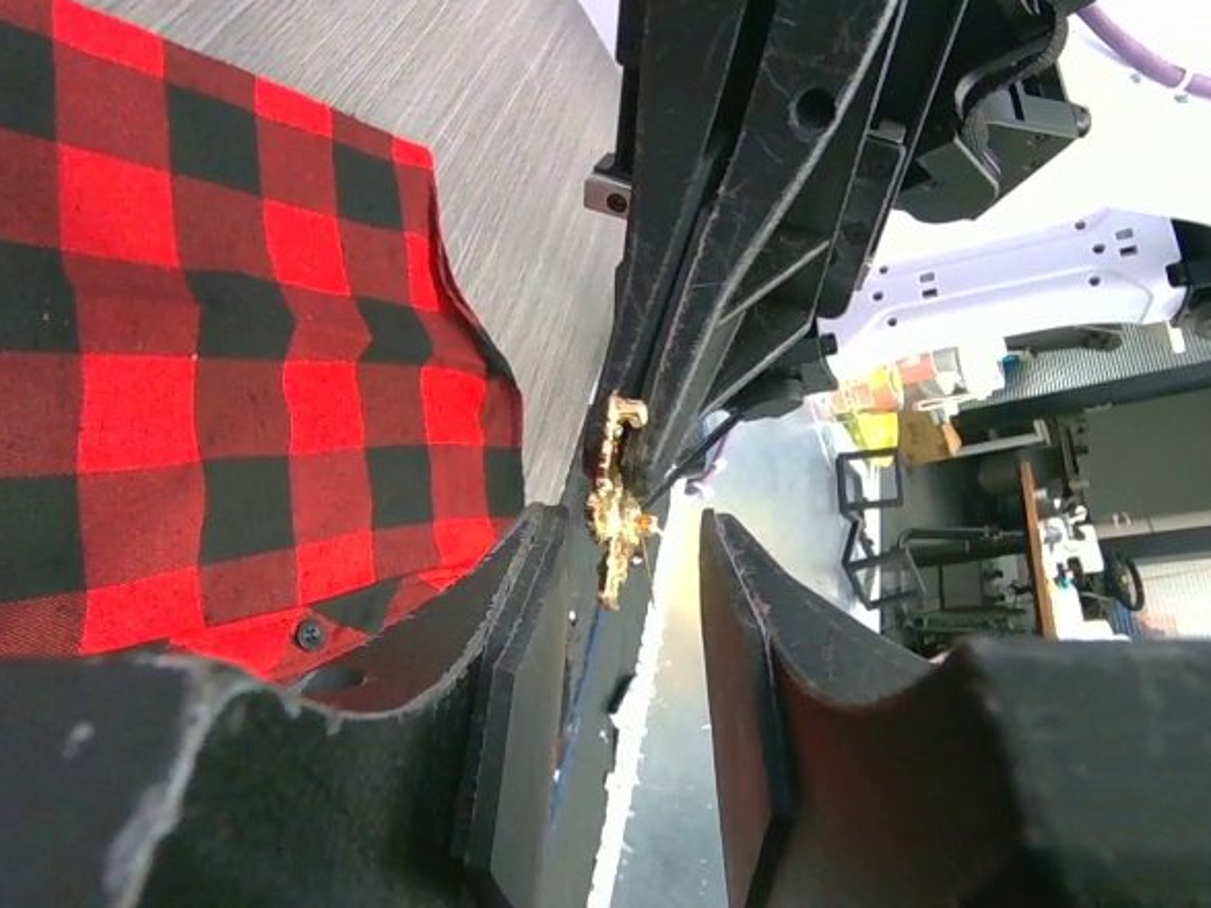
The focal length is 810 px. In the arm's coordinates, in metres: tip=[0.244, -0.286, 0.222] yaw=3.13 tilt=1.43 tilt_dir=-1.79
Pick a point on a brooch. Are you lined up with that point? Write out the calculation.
Brooch: at (613, 506)
Where the gripper would land if lowered vertically: (85, 632)
Offset right in the image ≈ 0.001 m
Offset up in the image ≈ 0.004 m
Image right, in the arm's axes = (cos(yaw), sin(yaw)) = (cos(3.13), sin(3.13)) = (-1.000, 0.012)
Image up, in the arm's axes = (-sin(yaw), cos(yaw)) = (-0.012, -1.000)
Move = offset right · image right + offset up · image up = 0.001 · (-1.000, 0.012) + 0.004 · (-0.012, -1.000) = (-0.001, -0.004) m
Target = tip + move = (0.244, -0.286) + (-0.001, -0.004) = (0.243, -0.290) m
Distance to move = √((-0.001)² + (-0.004)²) = 0.004 m
Lined up (within 0.02 m)? 0.004 < 0.02, so yes
